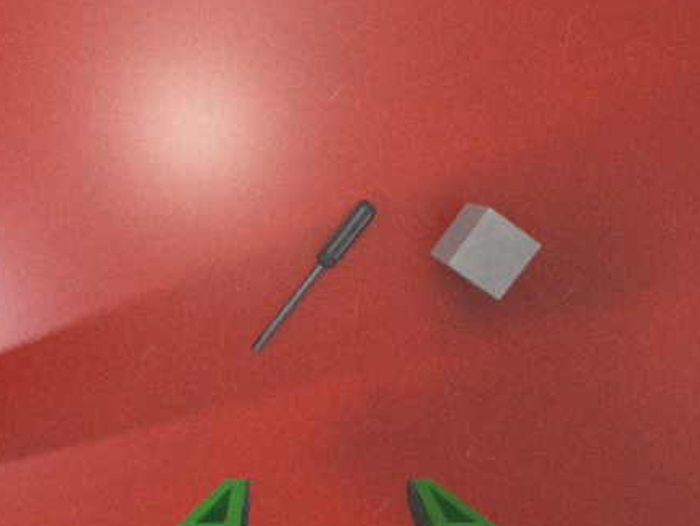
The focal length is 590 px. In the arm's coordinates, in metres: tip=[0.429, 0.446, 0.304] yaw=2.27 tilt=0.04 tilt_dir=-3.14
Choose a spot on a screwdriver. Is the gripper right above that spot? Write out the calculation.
Screwdriver: pixel (325, 262)
Spot straight below the gripper: (286, 262)
Error right in the picture ~ 0.024 m
Error up in the picture ~ 0.002 m
Picture right, in the arm's axes = (cos(yaw), sin(yaw)) = (cos(2.27), sin(2.27)) = (-0.644, 0.765)
Picture up, in the arm's axes = (-sin(yaw), cos(yaw)) = (-0.765, -0.644)
Move = error right * picture right + error up * picture up = 0.024 * (-0.644, 0.765) + 0.002 * (-0.765, -0.644) = (-0.017, 0.017) m
New position = tip + move = (0.429, 0.446) + (-0.017, 0.017) = (0.412, 0.463) m
Length of the move = sqrt((-0.017)**2 + 0.017**2) = 0.024 m
Lined up (within 0.02 m)? 0.024 >= 0.02, so no
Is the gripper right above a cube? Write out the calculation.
Cube: pixel (486, 249)
Spot straight below the gripper: (286, 262)
Error right in the picture ~ 0.119 m
Error up in the picture ~ 0.015 m
Picture right, in the arm's axes = (cos(yaw), sin(yaw)) = (cos(2.27), sin(2.27)) = (-0.644, 0.765)
Picture up, in the arm's axes = (-sin(yaw), cos(yaw)) = (-0.765, -0.644)
Move = error right * picture right + error up * picture up = 0.119 * (-0.644, 0.765) + 0.015 * (-0.765, -0.644) = (-0.088, 0.081) m
New position = tip + move = (0.429, 0.446) + (-0.088, 0.081) = (0.341, 0.527) m
Length of the move = sqrt((-0.088)**2 + 0.081**2) = 0.120 m
Lined up (within 0.02 m)? 0.120 >= 0.02, so no
